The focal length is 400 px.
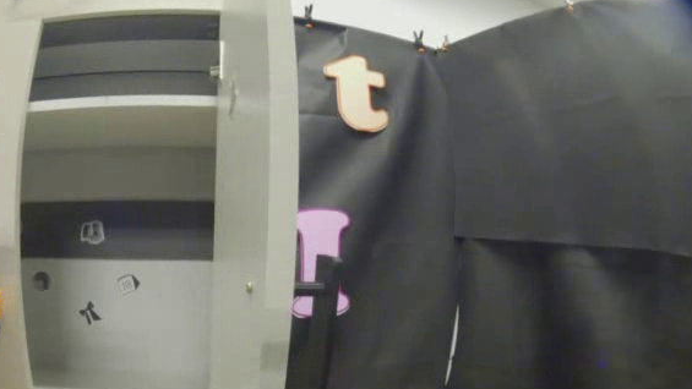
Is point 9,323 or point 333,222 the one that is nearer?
point 9,323

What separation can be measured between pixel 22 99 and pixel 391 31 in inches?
46.97

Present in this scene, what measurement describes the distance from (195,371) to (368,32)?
124.3 centimetres

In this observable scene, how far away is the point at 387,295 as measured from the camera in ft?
3.570

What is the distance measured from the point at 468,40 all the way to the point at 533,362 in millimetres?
1077

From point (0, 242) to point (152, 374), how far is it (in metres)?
0.477

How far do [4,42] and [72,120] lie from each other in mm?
171

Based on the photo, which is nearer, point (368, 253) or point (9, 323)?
point (9, 323)

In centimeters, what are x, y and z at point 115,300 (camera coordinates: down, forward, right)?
(23.3, 66.1, -45.8)

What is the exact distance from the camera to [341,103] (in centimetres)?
111.7

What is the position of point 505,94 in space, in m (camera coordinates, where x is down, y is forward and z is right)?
(-0.349, 1.062, 0.487)

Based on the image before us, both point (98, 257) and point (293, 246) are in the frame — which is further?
point (98, 257)

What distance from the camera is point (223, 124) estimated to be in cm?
39.8

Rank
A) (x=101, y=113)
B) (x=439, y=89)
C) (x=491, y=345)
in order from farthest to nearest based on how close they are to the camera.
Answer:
(x=439, y=89) > (x=491, y=345) > (x=101, y=113)

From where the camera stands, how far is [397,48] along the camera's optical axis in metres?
1.251

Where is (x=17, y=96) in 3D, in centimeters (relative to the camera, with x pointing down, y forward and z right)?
(-16.6, 33.8, -35.9)

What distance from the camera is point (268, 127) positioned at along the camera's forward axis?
0.198 metres

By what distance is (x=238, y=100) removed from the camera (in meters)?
0.305

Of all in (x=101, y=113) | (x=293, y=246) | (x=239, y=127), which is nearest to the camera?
(x=293, y=246)

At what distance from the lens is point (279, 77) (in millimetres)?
201

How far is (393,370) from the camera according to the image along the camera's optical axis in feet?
3.537

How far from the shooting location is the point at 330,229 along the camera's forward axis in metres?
1.027

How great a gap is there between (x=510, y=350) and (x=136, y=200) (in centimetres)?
103.8
